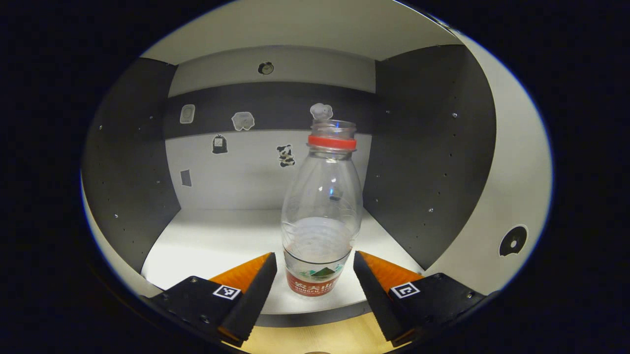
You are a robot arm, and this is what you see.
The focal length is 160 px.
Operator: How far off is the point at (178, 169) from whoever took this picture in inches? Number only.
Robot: 10.0
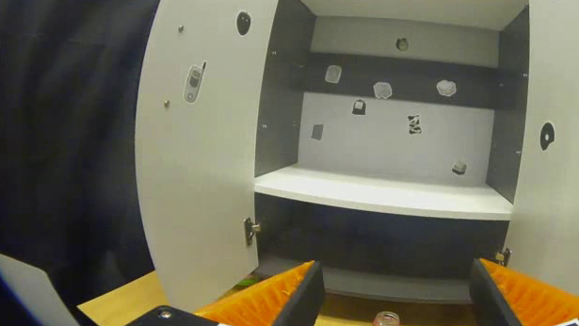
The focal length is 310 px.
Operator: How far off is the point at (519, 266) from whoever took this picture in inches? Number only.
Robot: 12.3
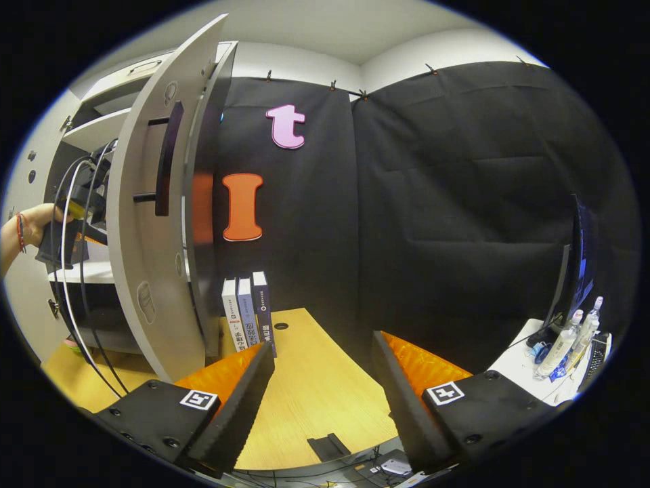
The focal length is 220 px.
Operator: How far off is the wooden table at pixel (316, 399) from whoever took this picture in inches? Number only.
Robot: 15.4
